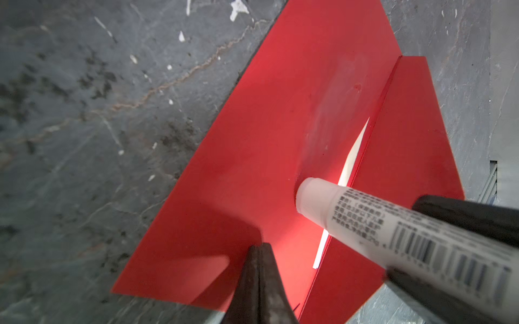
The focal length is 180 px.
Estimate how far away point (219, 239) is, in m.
0.087
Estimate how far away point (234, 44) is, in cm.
8.5
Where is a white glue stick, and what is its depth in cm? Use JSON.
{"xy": [465, 263], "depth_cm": 5.3}
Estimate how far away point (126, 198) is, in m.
0.068
